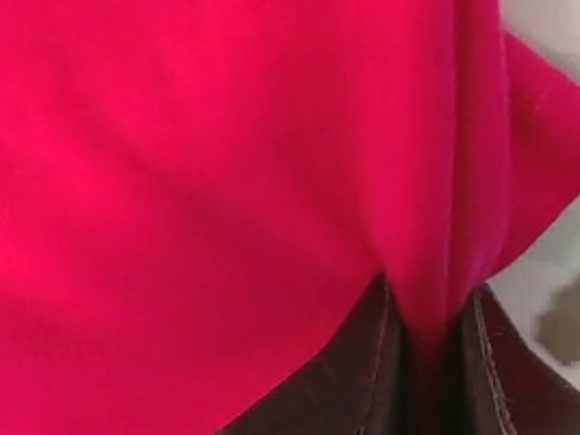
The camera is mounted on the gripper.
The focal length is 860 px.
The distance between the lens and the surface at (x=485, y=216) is 13.1 centimetres.
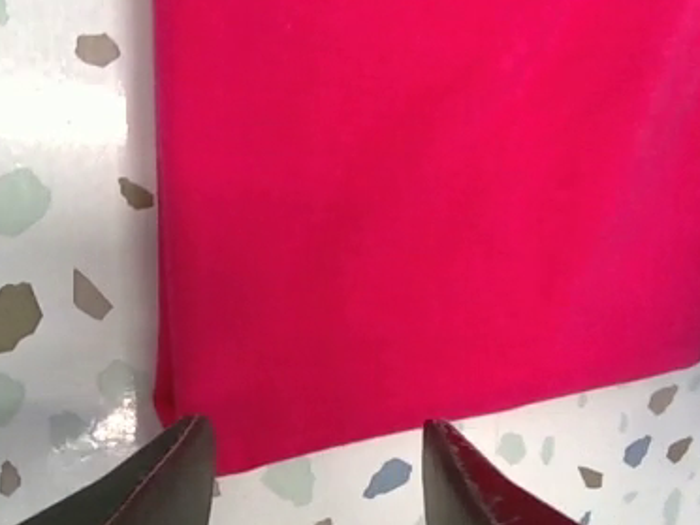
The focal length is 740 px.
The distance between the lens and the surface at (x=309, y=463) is 22.2 centimetres.
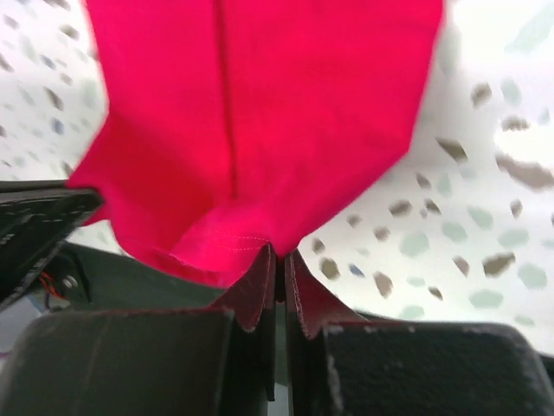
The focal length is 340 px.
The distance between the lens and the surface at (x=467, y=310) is 23.0 centimetres.
